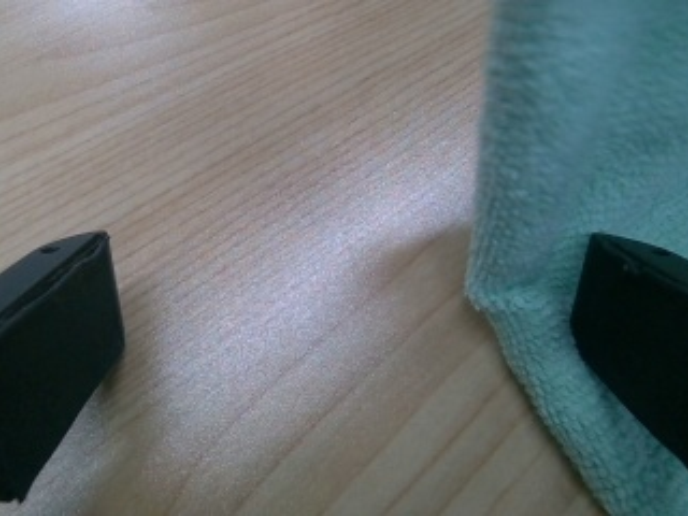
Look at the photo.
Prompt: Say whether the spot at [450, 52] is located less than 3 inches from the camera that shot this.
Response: Nope

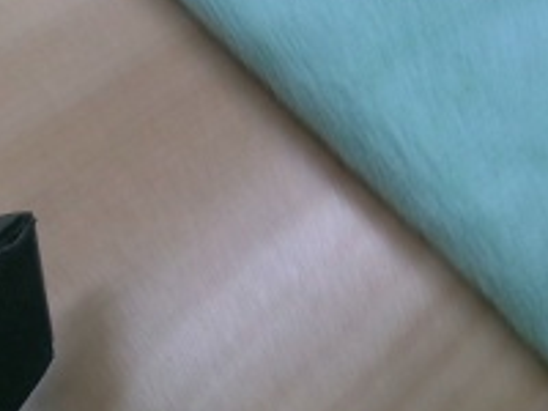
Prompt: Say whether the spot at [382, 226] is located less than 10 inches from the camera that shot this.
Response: Yep

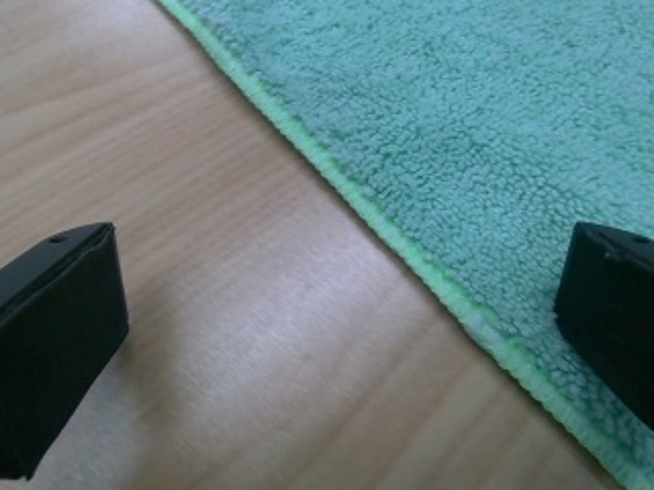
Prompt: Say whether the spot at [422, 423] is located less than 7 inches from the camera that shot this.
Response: Yep

